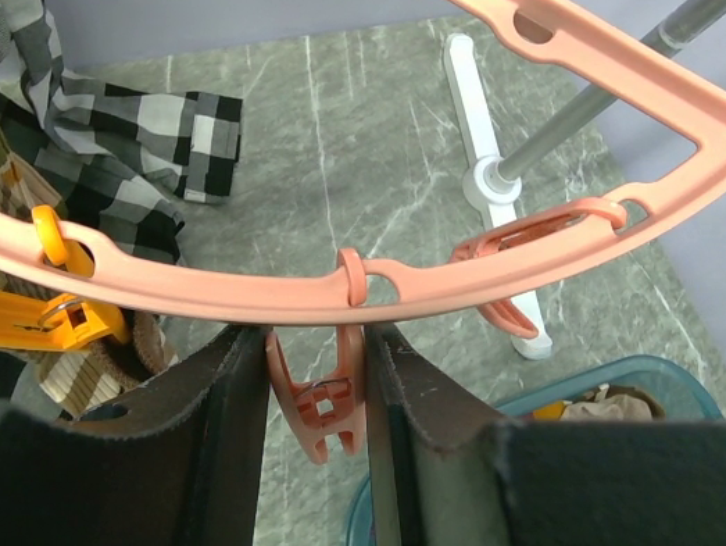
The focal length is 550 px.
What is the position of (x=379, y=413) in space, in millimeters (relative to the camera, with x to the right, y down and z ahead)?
(3, 23, 91)

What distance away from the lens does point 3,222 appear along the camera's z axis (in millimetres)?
105

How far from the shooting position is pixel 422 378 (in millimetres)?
95

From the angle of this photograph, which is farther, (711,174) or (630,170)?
(630,170)

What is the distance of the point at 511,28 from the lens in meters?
0.132

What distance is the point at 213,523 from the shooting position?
69mm

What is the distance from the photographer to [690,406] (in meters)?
0.519

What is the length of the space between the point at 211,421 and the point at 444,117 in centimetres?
58.4

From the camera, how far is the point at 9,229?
0.104 metres

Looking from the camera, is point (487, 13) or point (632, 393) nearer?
point (487, 13)

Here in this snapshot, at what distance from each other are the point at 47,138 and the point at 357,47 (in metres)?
0.336

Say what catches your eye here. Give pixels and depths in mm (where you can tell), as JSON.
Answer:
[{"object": "dangling pink clip", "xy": [324, 416], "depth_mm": 148}, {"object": "orange clip", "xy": [18, 316]}]

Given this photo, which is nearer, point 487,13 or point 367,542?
point 487,13

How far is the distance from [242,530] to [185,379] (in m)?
0.027

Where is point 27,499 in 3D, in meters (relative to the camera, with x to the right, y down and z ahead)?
(-0.020, 0.014, 0.033)

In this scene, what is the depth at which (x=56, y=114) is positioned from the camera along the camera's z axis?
445 millimetres

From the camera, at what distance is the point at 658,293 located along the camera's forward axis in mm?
633

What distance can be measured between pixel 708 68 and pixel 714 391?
0.351m
